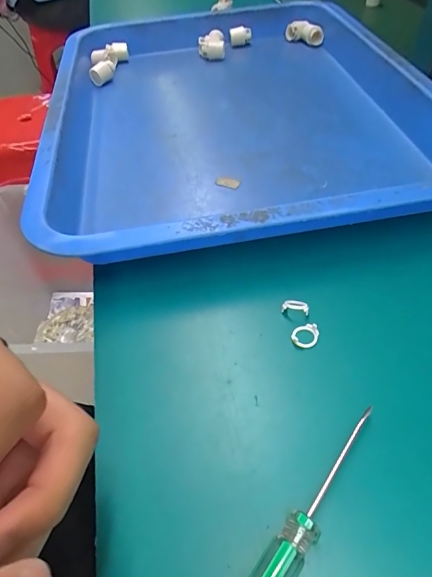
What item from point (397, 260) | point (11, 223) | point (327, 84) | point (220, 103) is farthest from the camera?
point (11, 223)

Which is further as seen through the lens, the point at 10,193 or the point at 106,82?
the point at 10,193

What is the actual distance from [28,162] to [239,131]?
2.222ft

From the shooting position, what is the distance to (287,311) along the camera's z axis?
0.248m

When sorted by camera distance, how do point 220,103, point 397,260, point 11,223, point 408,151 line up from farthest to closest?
point 11,223 → point 220,103 → point 408,151 → point 397,260

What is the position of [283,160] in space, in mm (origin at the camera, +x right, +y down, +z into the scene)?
(92, -176, 561)

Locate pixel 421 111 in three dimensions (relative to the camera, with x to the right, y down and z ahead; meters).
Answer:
(0.196, -0.168, 0.388)

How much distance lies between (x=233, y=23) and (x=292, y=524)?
591 mm

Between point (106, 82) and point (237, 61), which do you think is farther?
point (237, 61)

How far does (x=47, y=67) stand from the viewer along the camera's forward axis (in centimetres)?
193.2

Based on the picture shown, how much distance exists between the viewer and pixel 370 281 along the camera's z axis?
0.998 feet

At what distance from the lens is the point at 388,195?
259mm

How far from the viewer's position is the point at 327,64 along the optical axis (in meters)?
0.500

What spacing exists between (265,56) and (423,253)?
40.1 cm

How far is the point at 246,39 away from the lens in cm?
55.0

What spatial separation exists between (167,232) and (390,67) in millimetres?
337

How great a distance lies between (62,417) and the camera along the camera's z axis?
0.507ft

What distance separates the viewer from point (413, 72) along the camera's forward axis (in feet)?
1.253

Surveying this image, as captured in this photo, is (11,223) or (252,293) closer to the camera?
(252,293)

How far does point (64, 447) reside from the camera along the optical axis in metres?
0.147

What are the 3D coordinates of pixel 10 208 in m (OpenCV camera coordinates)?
(-0.502, -0.194, 0.996)

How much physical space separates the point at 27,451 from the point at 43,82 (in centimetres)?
224.1
